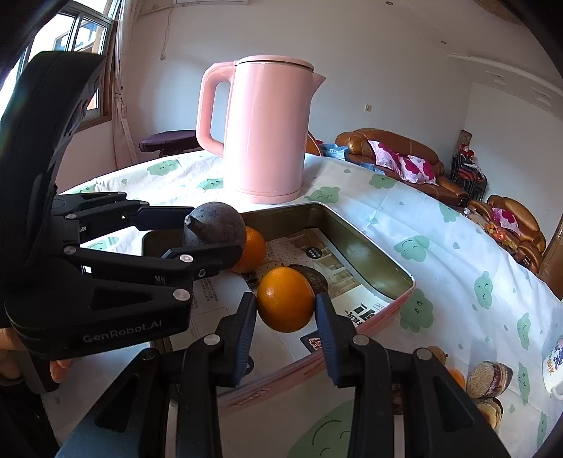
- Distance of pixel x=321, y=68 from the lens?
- It's about 73.3 inches away.
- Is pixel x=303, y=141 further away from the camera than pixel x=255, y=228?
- yes
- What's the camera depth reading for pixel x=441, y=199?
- Depth: 85.8 inches.
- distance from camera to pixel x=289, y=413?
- Close to 4.3 inches.
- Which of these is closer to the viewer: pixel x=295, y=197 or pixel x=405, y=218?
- Closer: pixel x=405, y=218
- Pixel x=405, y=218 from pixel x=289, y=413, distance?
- roughly 12.4 inches
